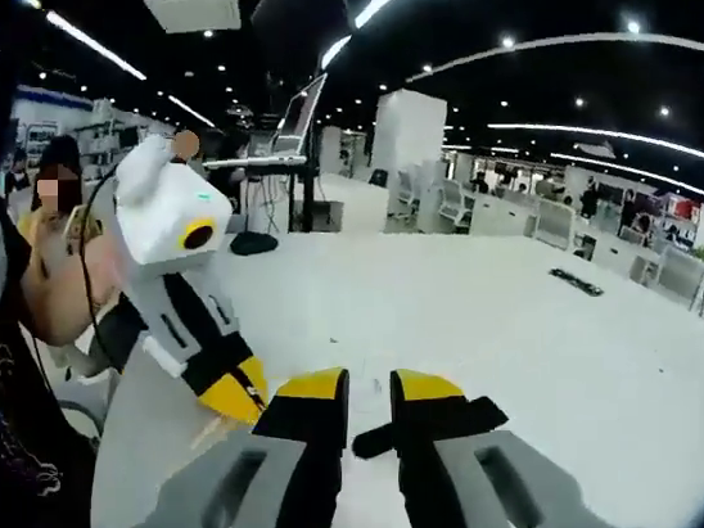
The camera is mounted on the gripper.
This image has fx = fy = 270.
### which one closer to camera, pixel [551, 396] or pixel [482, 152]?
pixel [551, 396]

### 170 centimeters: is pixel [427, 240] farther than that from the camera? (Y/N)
N.

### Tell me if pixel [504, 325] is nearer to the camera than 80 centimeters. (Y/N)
Y.

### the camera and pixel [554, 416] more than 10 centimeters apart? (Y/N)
Y.

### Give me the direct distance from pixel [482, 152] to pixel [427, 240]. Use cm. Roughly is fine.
496

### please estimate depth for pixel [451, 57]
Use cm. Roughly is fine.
270

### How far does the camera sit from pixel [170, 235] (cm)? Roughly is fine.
13

